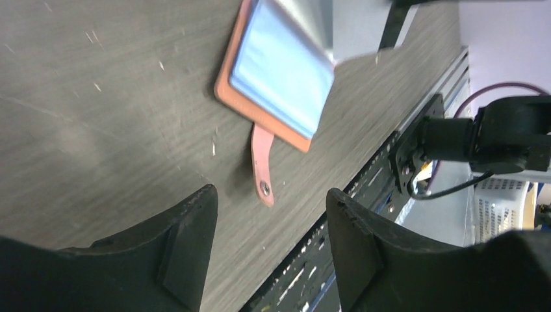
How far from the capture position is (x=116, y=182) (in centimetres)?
14.2

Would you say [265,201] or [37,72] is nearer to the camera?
[37,72]

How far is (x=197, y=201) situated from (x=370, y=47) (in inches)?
6.86

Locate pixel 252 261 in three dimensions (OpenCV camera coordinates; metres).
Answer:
(-0.017, 0.078, 0.212)

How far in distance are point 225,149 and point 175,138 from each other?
0.116 feet

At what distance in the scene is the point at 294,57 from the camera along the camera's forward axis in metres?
0.208

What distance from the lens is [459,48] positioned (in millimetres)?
543

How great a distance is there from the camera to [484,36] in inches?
21.72

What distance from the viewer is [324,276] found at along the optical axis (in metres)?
0.279

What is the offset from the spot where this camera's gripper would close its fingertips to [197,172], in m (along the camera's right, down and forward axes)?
(-0.046, -0.009, 0.025)

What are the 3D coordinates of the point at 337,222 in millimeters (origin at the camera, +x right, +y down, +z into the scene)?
(26, 27, 117)

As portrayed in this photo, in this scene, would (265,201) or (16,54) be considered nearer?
(16,54)

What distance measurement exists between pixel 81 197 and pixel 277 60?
144 mm

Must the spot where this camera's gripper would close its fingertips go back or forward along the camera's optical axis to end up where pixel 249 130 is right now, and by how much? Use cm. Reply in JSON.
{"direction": "forward", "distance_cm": 5.0}

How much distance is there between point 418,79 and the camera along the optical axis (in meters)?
0.410

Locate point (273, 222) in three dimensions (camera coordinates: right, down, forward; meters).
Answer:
(-0.001, 0.052, 0.225)

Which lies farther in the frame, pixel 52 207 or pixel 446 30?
pixel 446 30

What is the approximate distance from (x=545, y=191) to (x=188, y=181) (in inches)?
63.90

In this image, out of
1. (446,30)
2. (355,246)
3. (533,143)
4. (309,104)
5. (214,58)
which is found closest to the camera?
(355,246)

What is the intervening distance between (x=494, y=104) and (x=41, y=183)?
441mm

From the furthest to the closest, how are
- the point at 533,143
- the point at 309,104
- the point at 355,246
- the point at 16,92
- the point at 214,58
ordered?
the point at 533,143 → the point at 309,104 → the point at 214,58 → the point at 16,92 → the point at 355,246

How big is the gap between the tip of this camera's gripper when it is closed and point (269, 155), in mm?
67

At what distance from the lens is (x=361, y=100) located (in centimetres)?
30.3

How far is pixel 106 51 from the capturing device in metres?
0.134

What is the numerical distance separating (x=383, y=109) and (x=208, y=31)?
244 mm

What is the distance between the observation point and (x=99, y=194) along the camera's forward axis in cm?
13.7

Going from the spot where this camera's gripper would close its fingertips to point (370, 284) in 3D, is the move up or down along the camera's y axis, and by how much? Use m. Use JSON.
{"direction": "down", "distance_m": 0.018}
